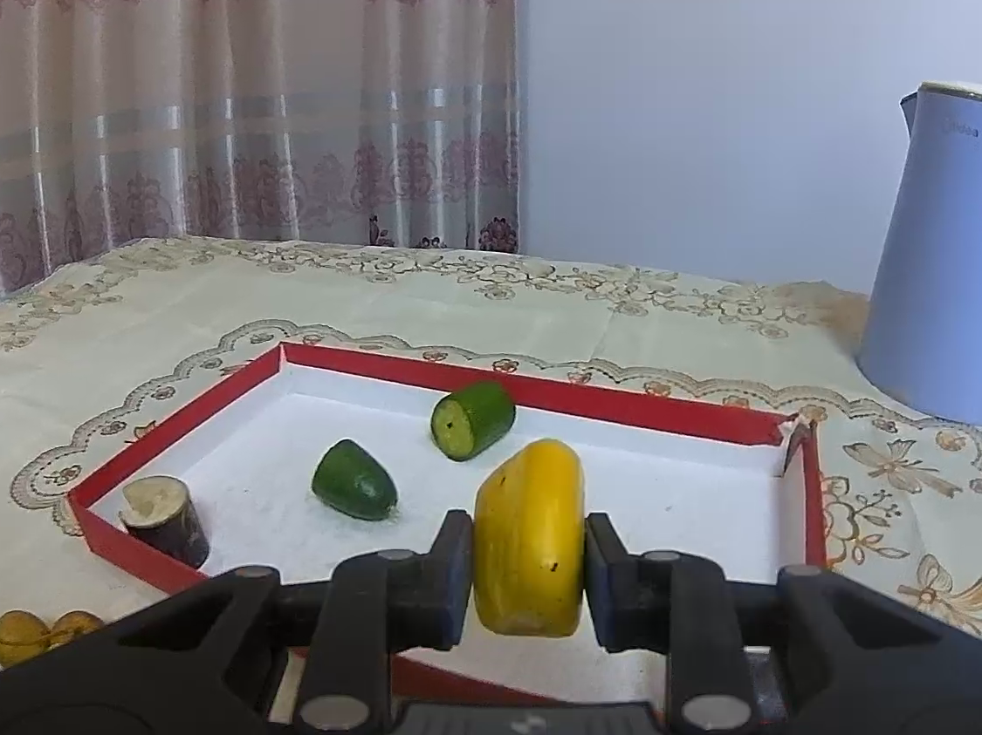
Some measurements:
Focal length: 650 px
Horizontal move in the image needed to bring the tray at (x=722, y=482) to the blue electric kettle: right.
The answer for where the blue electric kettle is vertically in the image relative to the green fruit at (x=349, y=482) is up.
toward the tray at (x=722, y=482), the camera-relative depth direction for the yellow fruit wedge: farther
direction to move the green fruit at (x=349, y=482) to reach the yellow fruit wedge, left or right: right
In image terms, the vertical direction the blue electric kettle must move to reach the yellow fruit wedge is down.
